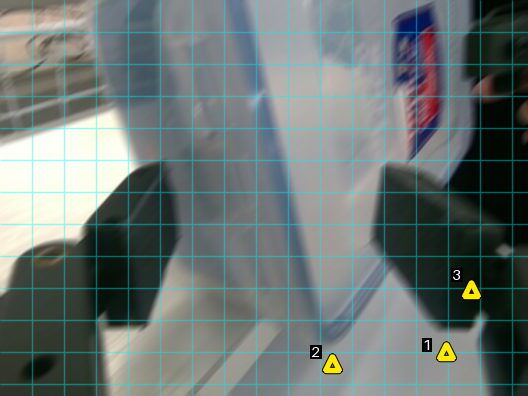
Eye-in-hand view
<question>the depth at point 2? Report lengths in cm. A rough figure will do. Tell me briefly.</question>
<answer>The camera is separated from point 2 by 35 centimetres.</answer>
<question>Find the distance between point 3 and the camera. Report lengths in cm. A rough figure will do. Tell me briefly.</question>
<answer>The distance between the lens and point 3 is 8 centimetres.</answer>
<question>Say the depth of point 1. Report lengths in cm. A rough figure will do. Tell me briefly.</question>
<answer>Measured from the camera, point 1 is 40 centimetres away.</answer>
